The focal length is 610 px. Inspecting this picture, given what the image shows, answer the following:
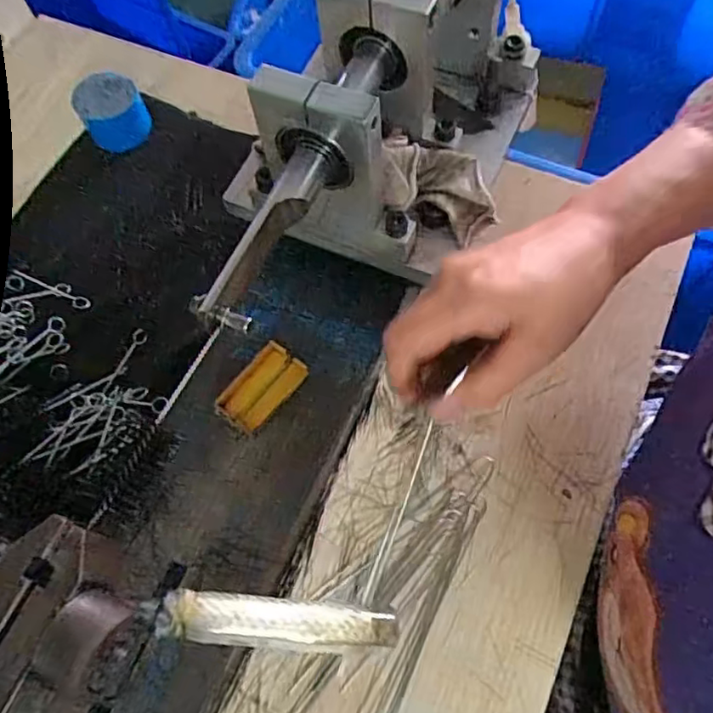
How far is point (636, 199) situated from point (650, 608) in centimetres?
18.4

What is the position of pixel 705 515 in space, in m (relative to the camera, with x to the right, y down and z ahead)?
(0.131, 0.060, 0.229)

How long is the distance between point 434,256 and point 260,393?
0.128 m

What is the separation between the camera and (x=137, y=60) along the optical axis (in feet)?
1.727

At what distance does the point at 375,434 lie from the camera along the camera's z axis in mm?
398

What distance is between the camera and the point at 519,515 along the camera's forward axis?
37.2 centimetres

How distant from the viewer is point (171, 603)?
0.743 ft

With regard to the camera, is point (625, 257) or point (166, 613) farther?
point (625, 257)

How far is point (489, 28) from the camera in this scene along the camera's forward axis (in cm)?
36.1

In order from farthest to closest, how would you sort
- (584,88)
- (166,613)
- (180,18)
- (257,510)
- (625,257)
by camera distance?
(180,18) > (584,88) > (257,510) > (625,257) > (166,613)

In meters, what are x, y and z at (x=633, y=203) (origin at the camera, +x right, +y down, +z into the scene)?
(0.133, -0.073, 0.293)

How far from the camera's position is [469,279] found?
27.5 centimetres

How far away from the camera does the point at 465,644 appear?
345mm

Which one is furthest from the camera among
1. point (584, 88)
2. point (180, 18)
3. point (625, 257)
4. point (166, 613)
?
point (180, 18)

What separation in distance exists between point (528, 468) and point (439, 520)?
0.065 meters

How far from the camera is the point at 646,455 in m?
0.289

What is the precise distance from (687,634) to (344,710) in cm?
19.8

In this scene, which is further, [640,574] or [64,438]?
[64,438]

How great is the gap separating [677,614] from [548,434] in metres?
0.170

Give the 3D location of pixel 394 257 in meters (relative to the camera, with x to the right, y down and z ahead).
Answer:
(0.022, -0.056, 0.346)

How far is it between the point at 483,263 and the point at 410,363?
5.7 centimetres

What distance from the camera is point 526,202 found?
473 mm
